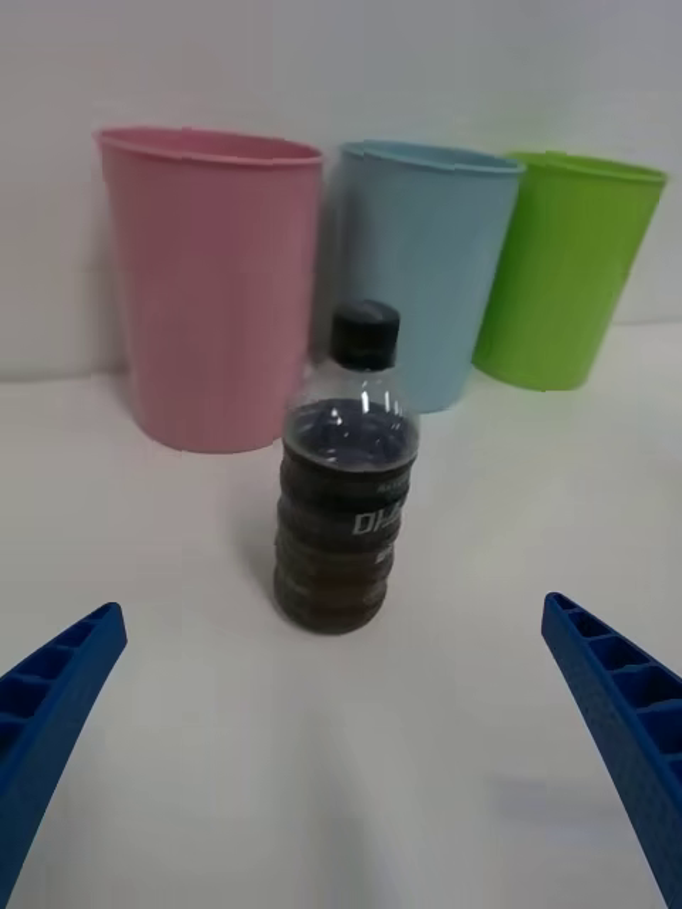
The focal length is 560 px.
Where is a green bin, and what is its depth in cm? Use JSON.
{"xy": [569, 269], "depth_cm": 55.0}
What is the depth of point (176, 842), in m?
0.226
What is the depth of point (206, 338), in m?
0.406
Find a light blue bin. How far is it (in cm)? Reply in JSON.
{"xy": [418, 269], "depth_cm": 46.9}
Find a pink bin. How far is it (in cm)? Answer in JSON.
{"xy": [210, 284], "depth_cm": 38.3}
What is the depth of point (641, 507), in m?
0.453
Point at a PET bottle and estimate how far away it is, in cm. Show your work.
Location: (344, 492)
Edges: (281, 463), (411, 472)
Size in pixels = √((411 - 281)² + (472 - 463)²) = 130 px
Real size ≈ 6.4 cm
Distance from the camera = focal length × real size / size in pixels = 560 × 6.4 / 130 = 27.6 cm
